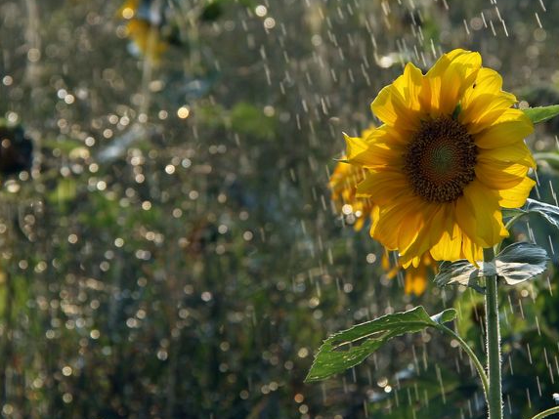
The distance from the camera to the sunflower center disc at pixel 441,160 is 1.3 m.
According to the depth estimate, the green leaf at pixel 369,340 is 1.3 m from the camera.
